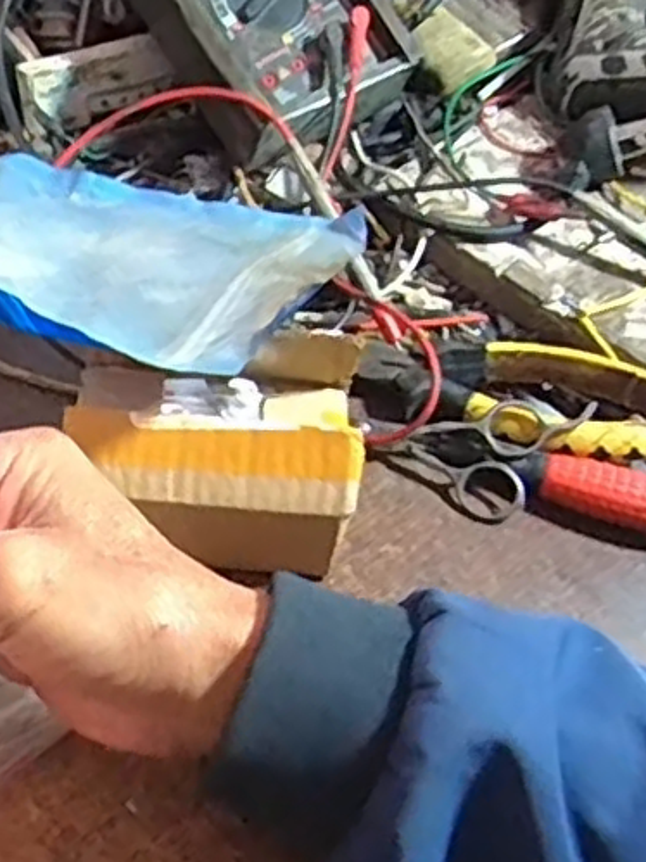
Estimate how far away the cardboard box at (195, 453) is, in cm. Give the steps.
Edges: (65, 434), (362, 434)
Physical span ≈ 11.7 cm
Span in the image = 362 - 65 = 297 px
Focal length ≈ 1000 px
Distance = focal length · physical span / span in the image = 1000 · 11.7 / 297 = 39.4 cm
